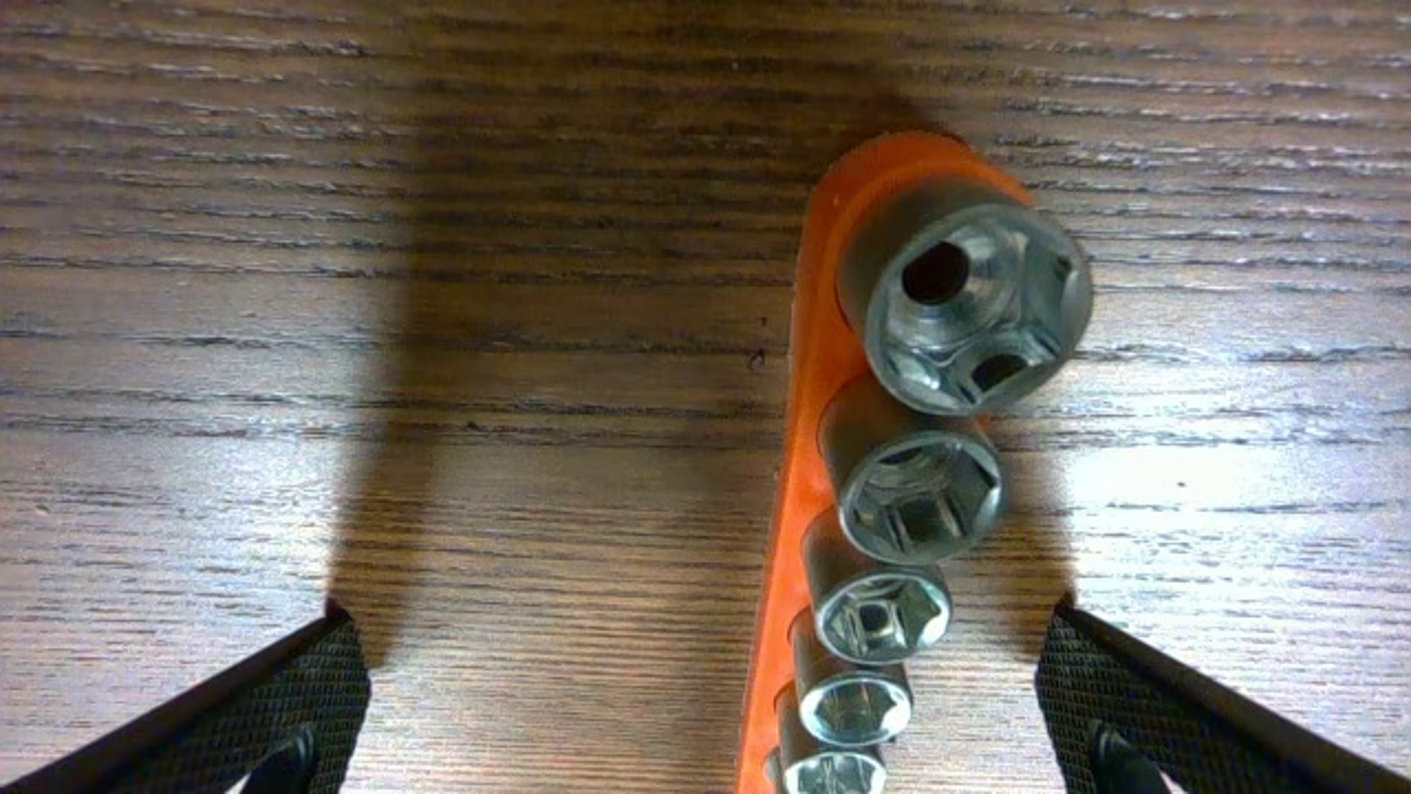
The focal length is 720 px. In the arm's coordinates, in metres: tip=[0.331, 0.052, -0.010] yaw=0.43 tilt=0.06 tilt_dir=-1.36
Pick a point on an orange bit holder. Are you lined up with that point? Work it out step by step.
Orange bit holder: at (898, 162)
Spot straight below the gripper: (701, 640)
Offset right in the image ≈ 0.016 m
Offset up in the image ≈ 0.065 m
Image right, in the arm's axes = (cos(yaw), sin(yaw)) = (cos(0.43), sin(0.43)) = (0.909, 0.417)
Image up, in the arm's axes = (-sin(yaw), cos(yaw)) = (-0.417, 0.909)
Move = offset right × image right + offset up × image up = 0.016 × (0.909, 0.417) + 0.065 × (-0.417, 0.909) = (-0.013, 0.066) m
New position = tip + move = (0.331, 0.052) + (-0.013, 0.066) = (0.318, 0.118) m
Distance to move = √((-0.013)² + 0.066²) = 0.067 m
Lined up (within 0.02 m)? 0.067 ≥ 0.02, so no
